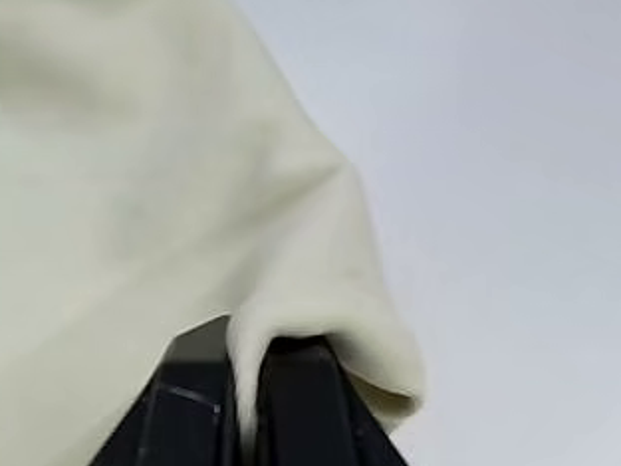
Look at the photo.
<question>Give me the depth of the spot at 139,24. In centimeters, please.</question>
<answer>Looks like 16.2 cm.</answer>
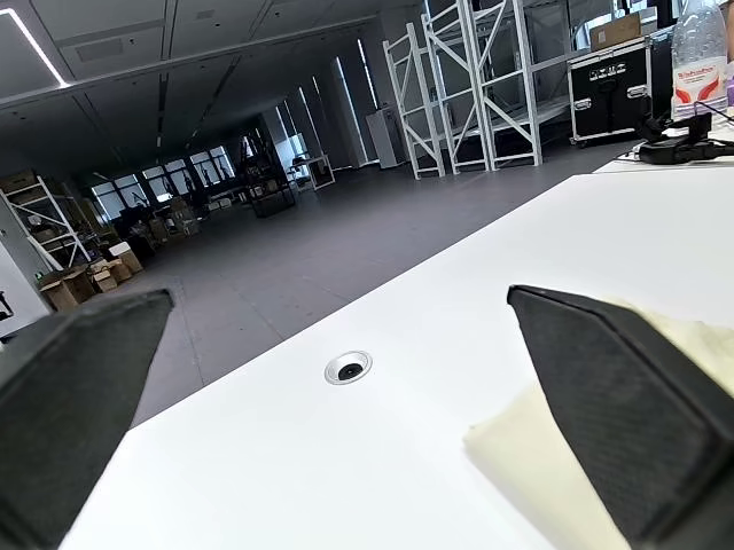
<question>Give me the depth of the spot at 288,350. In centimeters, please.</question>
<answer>Looks like 53.7 cm.</answer>
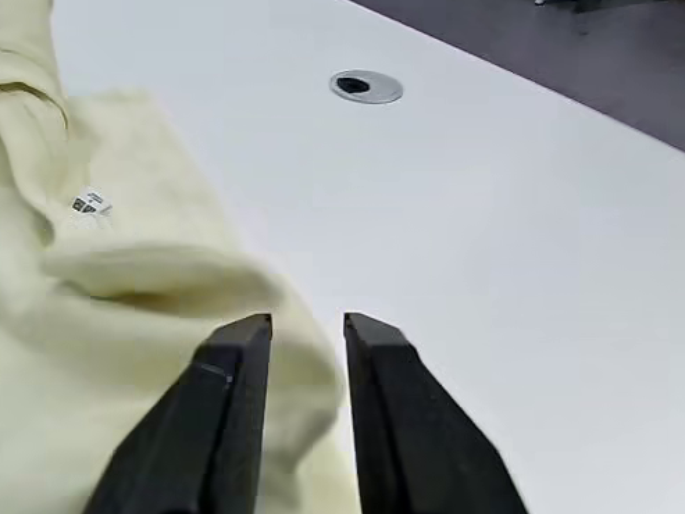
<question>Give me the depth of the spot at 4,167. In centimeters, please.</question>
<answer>Looks like 20.0 cm.</answer>
